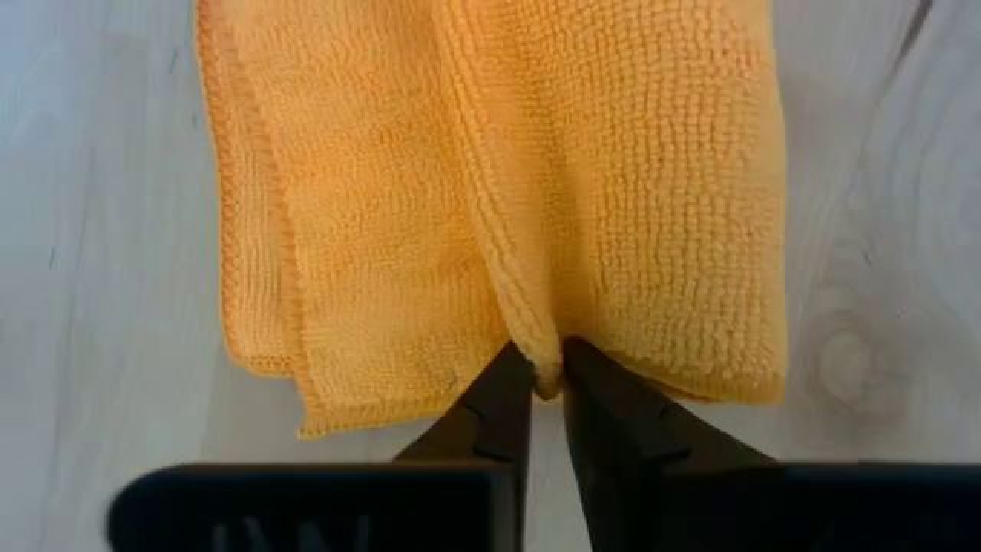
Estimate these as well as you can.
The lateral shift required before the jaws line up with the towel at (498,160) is 0.01 metres to the left.
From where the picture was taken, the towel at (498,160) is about 0.10 metres away.
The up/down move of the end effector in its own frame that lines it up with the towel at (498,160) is 0.04 metres up.
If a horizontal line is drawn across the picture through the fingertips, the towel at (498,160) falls above it.
